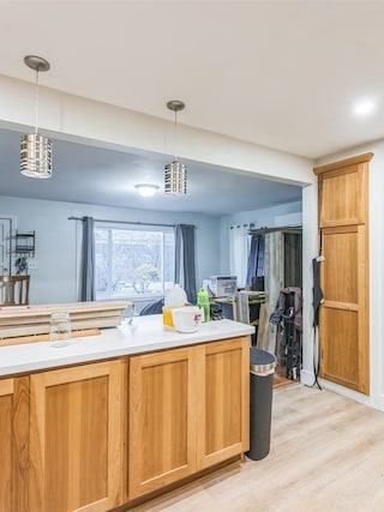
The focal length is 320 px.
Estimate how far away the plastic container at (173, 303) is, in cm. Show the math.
Opposite edges: (184, 290), (163, 324)
True size ≈ 27.3 cm
Size in the image = √((184 − 163)² + (324 − 290)²) = 40 px
Depth = focal length × true size / size in the image = 320 × 27.3 / 40 = 218.4 cm
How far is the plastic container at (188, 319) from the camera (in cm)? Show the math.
Opposite edges: (172, 319), (203, 319)
True size ≈ 18.5 cm
Size in the image = 203 − 172 = 31 px
Depth = focal length × true size / size in the image = 320 × 18.5 / 31 = 191.0 cm
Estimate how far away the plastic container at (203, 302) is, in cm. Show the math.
Opposite edges: (202, 287), (205, 321)
True size ≈ 23.6 cm
Size in the image = √((205 − 202)² + (321 − 287)²) = 34 px
Depth = focal length × true size / size in the image = 320 × 23.6 / 34 = 222.1 cm
